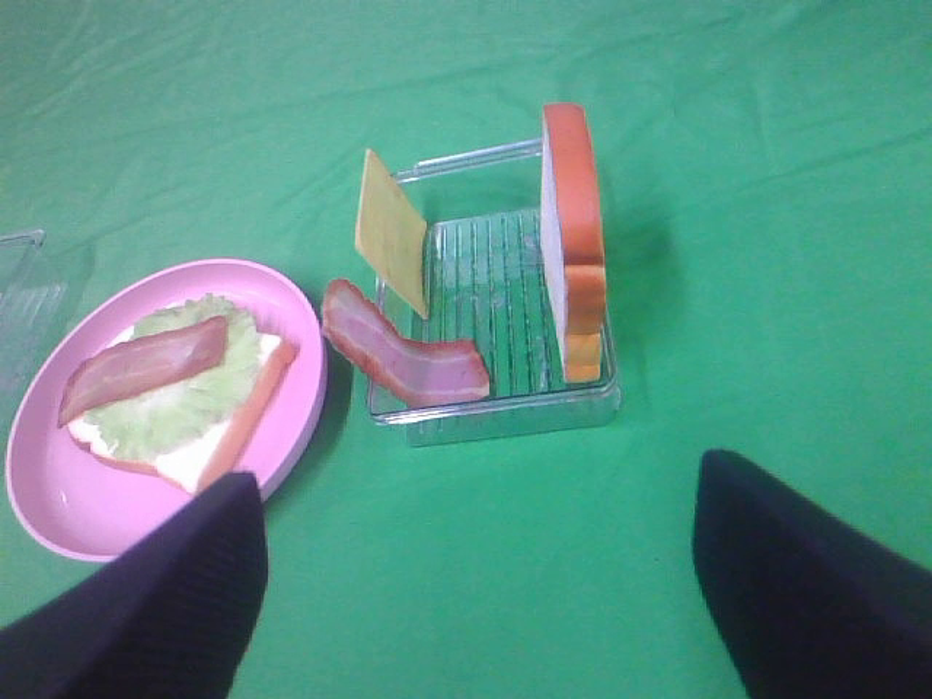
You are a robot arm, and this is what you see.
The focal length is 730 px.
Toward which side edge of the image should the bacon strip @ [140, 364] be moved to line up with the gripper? right
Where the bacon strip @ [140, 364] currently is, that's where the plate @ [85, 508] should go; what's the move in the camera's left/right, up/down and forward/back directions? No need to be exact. right by 0.02 m / up by 0.08 m / forward by 0.03 m
